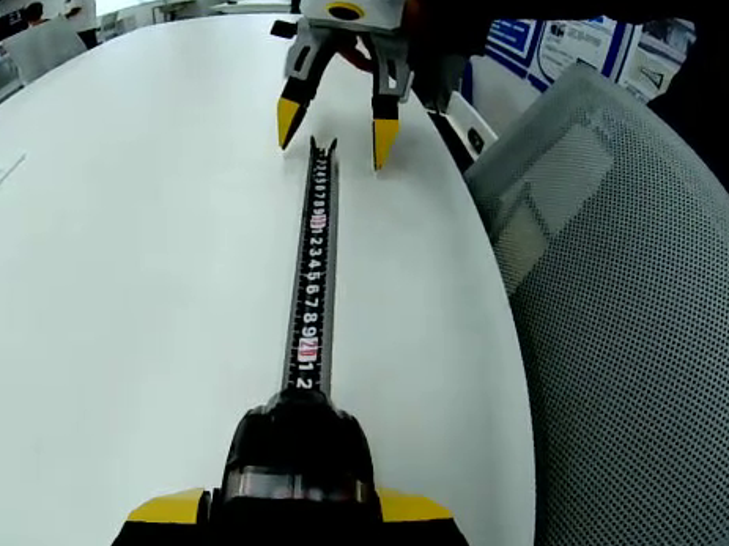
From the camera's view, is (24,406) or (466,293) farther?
(466,293)

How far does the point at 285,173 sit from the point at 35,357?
0.815 feet

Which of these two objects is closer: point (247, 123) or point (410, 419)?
point (410, 419)

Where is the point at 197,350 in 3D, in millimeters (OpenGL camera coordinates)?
(-93, -42, -167)

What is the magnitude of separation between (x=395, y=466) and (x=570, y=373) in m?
0.145

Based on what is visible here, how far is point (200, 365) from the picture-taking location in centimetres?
16.1

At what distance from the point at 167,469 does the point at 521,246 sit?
31.9cm

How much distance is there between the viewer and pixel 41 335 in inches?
5.61

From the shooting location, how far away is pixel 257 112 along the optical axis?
0.365 m

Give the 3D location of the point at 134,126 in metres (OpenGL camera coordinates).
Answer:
(-0.273, 0.202, -0.323)

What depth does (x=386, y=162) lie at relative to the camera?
329mm

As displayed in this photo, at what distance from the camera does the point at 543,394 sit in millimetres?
214

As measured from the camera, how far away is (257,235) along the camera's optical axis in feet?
0.756

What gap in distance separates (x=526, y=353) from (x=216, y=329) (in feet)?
0.749

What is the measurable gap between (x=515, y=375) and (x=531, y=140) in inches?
9.55

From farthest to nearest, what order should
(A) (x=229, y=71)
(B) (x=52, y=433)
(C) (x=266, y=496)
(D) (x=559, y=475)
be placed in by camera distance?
(A) (x=229, y=71)
(D) (x=559, y=475)
(B) (x=52, y=433)
(C) (x=266, y=496)

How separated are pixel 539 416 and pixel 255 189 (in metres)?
0.284

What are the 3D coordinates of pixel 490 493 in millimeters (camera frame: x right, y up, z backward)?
(78, -118, -150)

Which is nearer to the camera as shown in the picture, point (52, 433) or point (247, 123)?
point (52, 433)

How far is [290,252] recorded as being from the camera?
22.6cm

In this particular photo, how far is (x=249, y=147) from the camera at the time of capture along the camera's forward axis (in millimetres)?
307

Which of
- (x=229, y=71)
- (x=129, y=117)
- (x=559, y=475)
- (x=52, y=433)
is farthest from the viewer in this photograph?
(x=229, y=71)

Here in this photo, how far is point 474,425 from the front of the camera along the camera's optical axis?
0.175m
